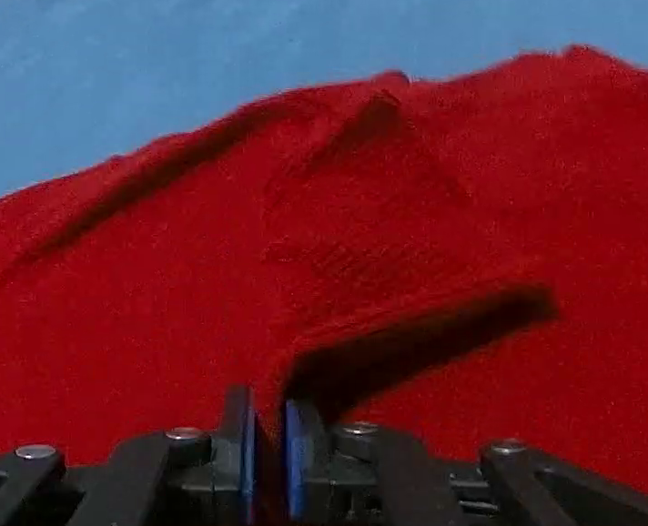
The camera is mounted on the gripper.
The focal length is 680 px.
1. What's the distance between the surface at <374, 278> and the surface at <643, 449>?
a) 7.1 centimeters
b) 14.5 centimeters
a) 7.1 centimeters
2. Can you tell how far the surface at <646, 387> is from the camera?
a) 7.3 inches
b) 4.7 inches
b) 4.7 inches
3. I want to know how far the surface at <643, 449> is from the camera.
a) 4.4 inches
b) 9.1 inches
a) 4.4 inches
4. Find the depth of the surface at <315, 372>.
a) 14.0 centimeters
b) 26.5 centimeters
a) 14.0 centimeters
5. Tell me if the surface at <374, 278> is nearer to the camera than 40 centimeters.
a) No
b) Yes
b) Yes
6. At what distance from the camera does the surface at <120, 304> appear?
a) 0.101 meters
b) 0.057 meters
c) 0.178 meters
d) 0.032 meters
c) 0.178 meters
